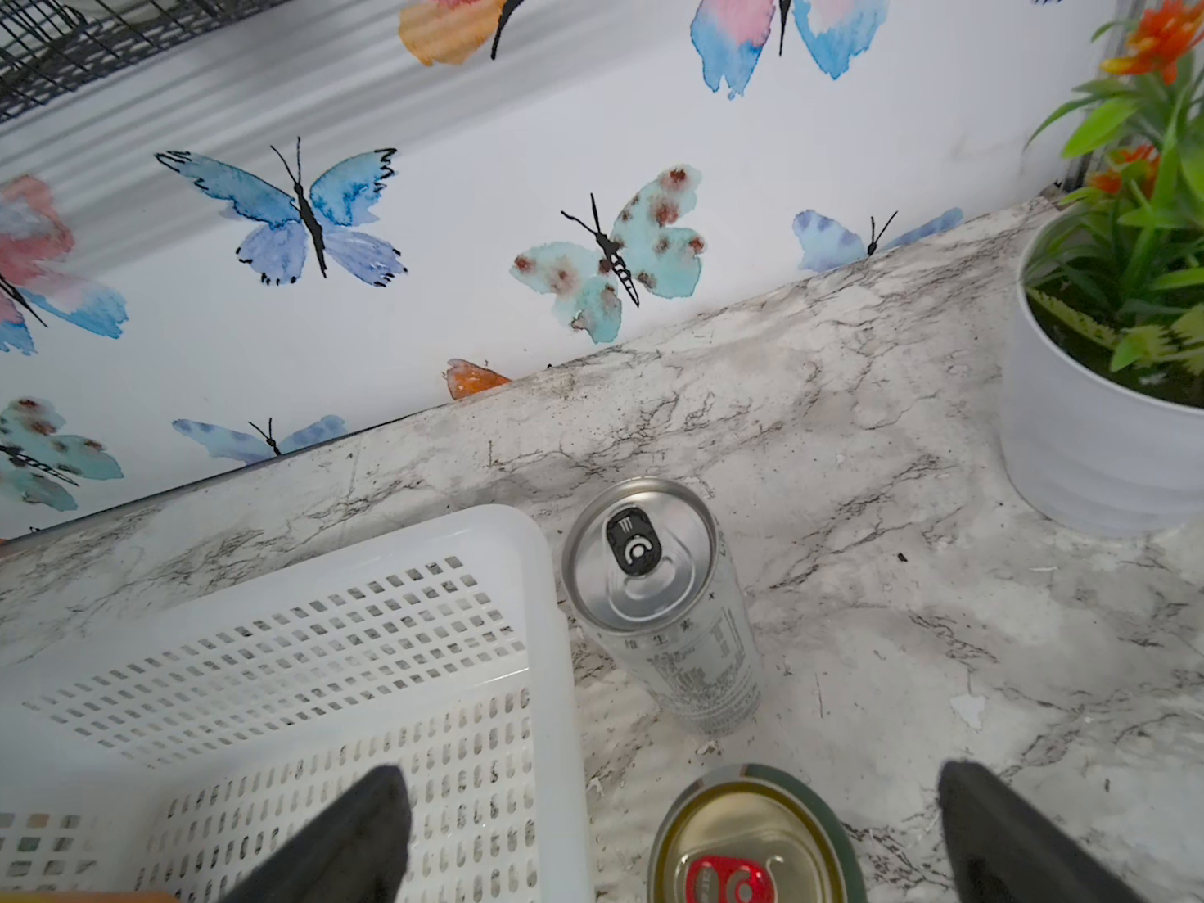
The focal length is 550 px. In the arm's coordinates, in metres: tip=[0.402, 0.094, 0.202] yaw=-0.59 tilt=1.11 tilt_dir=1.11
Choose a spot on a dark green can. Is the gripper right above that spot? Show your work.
Dark green can: pixel (748, 883)
Where the gripper would land: (731, 851)
Gap right in the picture ≈ 0.004 m
Gap up in the picture ≈ -0.007 m
Picture right, in the arm's axes = (cos(yaw), sin(yaw)) = (cos(-0.59), sin(-0.59)) = (0.831, -0.556)
Picture up, in the arm's axes = (-sin(yaw), cos(yaw)) = (0.556, 0.831)
Move = gap right × picture right + gap up × picture up = 0.004 × (0.831, -0.556) + (-0.007) × (0.556, 0.831) = (-0.001, -0.008) m
Target = tip + move = (0.402, 0.094) + (-0.001, -0.008) = (0.401, 0.086) m
Length of the move = √((-0.001)² + (-0.008)²) = 0.008 m
Lined up (within 0.02 m)? 0.008 < 0.02, so yes
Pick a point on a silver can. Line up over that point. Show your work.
Silver can: pixel (655, 585)
Where the gripper would land: (731, 851)
Gap right in the picture ≈ -0.016 m
Gap up in the picture ≈ 0.065 m
Picture right, in the arm's axes = (cos(yaw), sin(yaw)) = (cos(-0.59), sin(-0.59)) = (0.831, -0.556)
Picture up, in the arm's axes = (-sin(yaw), cos(yaw)) = (0.556, 0.831)
Move = gap right × picture right + gap up × picture up = -0.016 × (0.831, -0.556) + 0.065 × (0.556, 0.831) = (0.023, 0.063) m
Target = tip + move = (0.402, 0.094) + (0.023, 0.063) = (0.425, 0.157) m
Length of the move = √(0.023² + 0.063²) = 0.067 m
Already lined up (within 0.02 m)? 0.067 ≥ 0.02, so no
